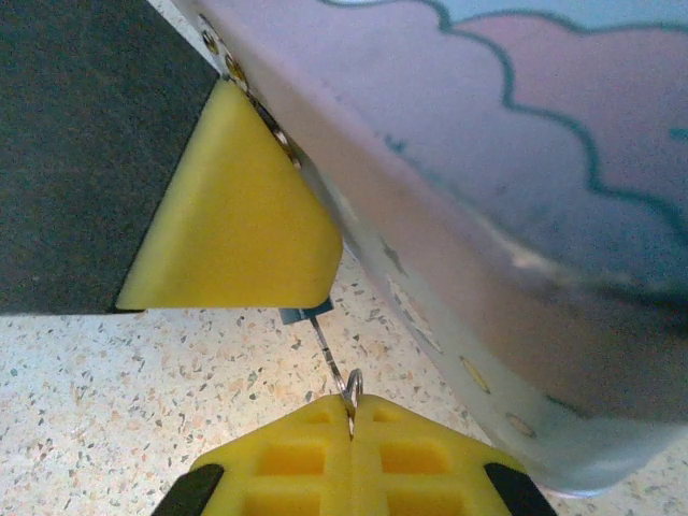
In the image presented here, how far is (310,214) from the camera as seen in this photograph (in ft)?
0.251

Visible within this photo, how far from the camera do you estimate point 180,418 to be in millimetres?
138

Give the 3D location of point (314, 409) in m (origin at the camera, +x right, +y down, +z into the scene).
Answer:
(-0.006, 0.029, 0.083)

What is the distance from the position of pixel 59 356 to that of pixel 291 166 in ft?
0.492

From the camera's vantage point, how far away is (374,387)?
0.125m

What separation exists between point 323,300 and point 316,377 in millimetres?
54

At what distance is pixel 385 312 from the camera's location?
0.441 ft

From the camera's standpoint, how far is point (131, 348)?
156mm

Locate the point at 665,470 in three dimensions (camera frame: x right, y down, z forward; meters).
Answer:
(0.074, 0.048, 0.097)

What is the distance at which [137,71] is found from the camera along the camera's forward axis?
0.054m

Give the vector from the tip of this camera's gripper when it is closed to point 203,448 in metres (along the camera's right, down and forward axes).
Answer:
(-0.046, 0.024, 0.038)

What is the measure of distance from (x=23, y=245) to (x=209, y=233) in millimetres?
22

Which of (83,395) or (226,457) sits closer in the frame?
(226,457)

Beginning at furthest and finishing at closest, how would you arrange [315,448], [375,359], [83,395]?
[83,395], [375,359], [315,448]

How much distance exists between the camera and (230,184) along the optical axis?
0.061 metres

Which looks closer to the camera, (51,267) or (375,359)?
(51,267)

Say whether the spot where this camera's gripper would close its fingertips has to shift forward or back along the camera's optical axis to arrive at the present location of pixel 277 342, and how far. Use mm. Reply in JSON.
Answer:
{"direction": "forward", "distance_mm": 47}

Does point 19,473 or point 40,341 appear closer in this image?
point 19,473

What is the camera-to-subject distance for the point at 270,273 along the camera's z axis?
2.80 inches

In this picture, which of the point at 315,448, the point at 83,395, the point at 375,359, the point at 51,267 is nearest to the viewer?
the point at 51,267

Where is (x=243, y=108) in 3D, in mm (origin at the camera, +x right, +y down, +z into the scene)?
(-15, -23, 62)

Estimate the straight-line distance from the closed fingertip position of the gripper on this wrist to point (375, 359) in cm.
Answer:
3.7

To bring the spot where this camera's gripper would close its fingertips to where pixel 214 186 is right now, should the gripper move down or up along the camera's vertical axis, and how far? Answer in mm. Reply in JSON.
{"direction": "up", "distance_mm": 45}

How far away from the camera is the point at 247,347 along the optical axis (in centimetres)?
14.3

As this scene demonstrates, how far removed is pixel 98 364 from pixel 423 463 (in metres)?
0.136

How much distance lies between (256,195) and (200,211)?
1.0 centimetres

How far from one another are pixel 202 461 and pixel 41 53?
0.194 feet
